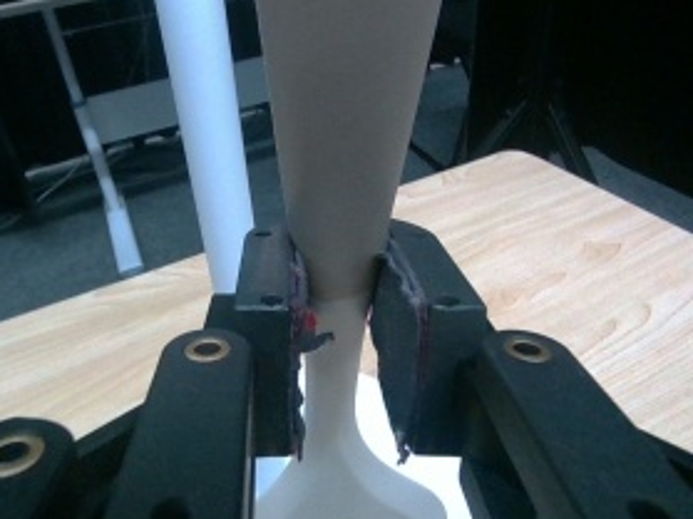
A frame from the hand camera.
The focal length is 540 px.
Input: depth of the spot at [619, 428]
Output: 62 mm
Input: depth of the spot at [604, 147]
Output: 1516 mm
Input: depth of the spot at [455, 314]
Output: 77 mm
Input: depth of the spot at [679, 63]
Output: 1289 mm
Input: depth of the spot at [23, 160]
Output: 1722 mm
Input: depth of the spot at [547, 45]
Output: 1384 mm
